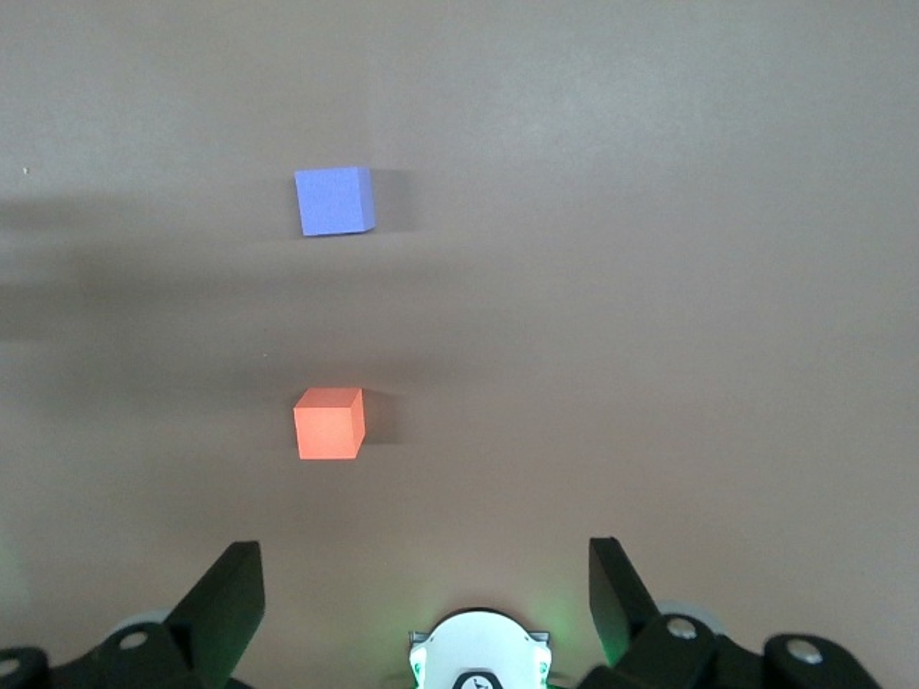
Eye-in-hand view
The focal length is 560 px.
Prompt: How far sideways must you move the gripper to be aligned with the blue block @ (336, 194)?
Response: Should be 10.5 cm to the left.

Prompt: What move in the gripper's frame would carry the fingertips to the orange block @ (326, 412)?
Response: Shift 13.0 cm to the left, 6.0 cm down and 42.4 cm forward.

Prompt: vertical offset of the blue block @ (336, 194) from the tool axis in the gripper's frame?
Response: The blue block @ (336, 194) is 16.0 cm up.

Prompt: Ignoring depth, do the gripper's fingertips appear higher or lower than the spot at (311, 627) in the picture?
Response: In the picture, the gripper's fingertips appear higher than the spot at (311, 627).

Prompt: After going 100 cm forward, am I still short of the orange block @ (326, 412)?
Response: no

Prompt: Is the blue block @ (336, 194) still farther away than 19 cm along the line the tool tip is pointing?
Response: yes

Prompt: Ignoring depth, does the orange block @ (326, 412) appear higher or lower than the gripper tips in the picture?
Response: In the picture, the orange block @ (326, 412) appears higher than the gripper tips.

